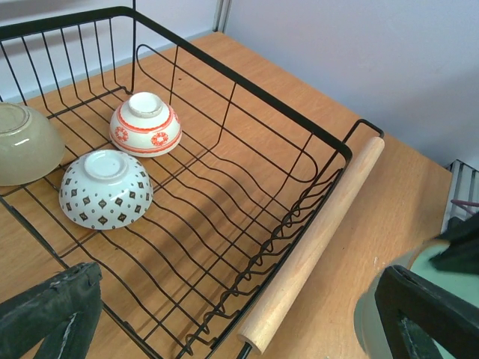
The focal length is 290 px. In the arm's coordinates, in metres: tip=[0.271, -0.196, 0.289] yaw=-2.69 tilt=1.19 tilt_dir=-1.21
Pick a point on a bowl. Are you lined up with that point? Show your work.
Bowl: pixel (105, 190)
Where the gripper would land, going straight down: below the picture
Error right in the picture ~ -0.116 m
Error up in the picture ~ 0.176 m
Picture right, in the arm's axes = (cos(yaw), sin(yaw)) = (cos(-2.69), sin(-2.69)) = (-0.900, -0.436)
Picture up, in the arm's axes = (-sin(yaw), cos(yaw)) = (0.436, -0.900)
Move = error right * picture right + error up * picture up = -0.116 * (-0.900, -0.436) + 0.176 * (0.436, -0.900) = (0.181, -0.108) m
Target = tip + move = (0.271, -0.196) + (0.181, -0.108) = (0.452, -0.304) m
Distance to move = sqrt(0.181**2 + (-0.108)**2) = 0.211 m
Lined up (within 0.02 m)? 0.211 >= 0.02, so no
